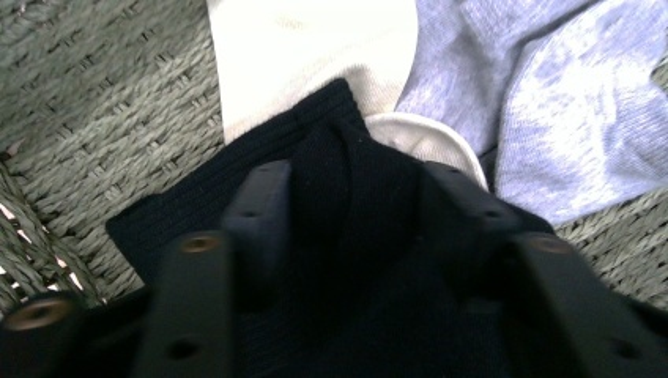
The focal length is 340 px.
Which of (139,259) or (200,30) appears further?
(200,30)

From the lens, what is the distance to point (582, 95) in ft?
0.375

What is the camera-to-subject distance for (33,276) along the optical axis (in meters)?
0.116

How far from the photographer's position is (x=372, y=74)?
0.367 feet

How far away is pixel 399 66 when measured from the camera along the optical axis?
0.365ft

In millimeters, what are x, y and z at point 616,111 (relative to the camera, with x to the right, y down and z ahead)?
(98, -27, 118)

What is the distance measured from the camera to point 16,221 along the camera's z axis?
123mm

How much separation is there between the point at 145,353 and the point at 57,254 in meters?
0.117

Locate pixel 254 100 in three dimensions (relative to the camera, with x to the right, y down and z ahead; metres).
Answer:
(-0.031, -0.035, 0.133)

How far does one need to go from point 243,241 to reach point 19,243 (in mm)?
102

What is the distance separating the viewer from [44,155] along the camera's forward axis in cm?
13.5

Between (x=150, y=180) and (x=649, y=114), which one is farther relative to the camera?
(x=150, y=180)

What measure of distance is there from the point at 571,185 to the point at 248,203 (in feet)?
0.374

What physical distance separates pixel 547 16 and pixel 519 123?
0.030 m

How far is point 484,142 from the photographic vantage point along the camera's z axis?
11.5 cm

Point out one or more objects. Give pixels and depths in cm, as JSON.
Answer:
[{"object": "black sock", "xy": [196, 207], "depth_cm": 10.6}, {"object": "cream sock", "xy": [306, 54], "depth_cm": 12.8}, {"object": "grey sock", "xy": [553, 103], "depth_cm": 10.8}]

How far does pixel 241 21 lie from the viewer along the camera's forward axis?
127 millimetres
